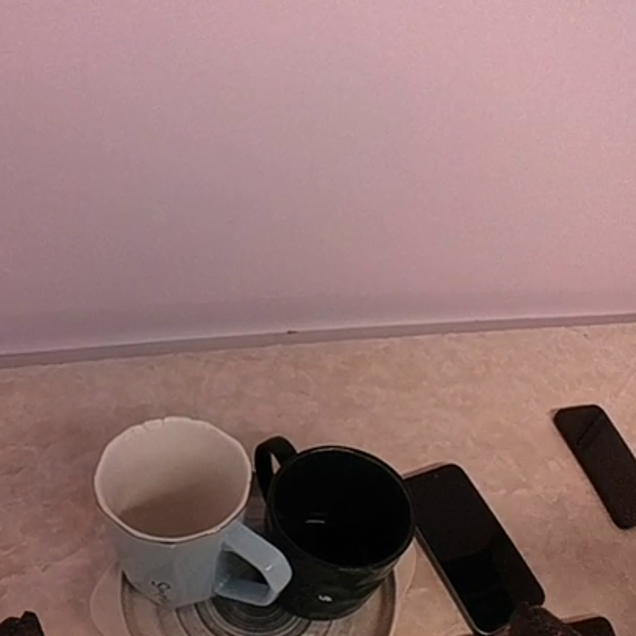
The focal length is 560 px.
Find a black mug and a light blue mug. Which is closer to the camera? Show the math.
Black mug: pixel (336, 501), depth ~ 36.1 cm
Light blue mug: pixel (173, 478), depth ~ 32.8 cm
Comparison: 32.8 < 36.1
Answer: light blue mug
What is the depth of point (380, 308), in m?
0.62
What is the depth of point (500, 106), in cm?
46.5
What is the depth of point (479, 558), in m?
0.39
